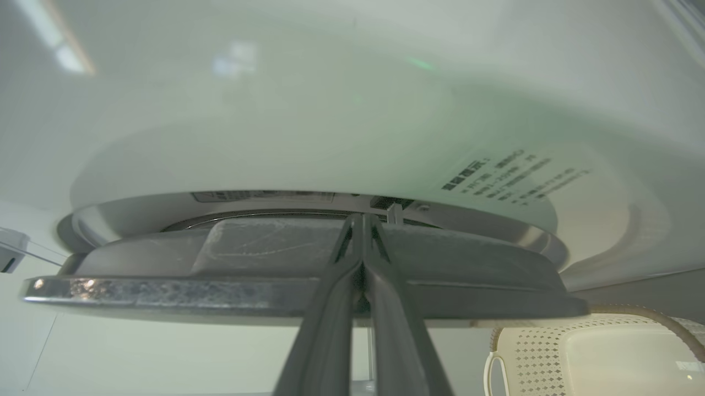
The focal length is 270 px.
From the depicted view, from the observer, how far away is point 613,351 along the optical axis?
0.376 meters

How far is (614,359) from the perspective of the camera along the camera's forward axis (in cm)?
37.5

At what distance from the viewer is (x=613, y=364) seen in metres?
0.377

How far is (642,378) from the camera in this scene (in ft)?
1.125

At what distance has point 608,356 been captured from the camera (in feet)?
1.253
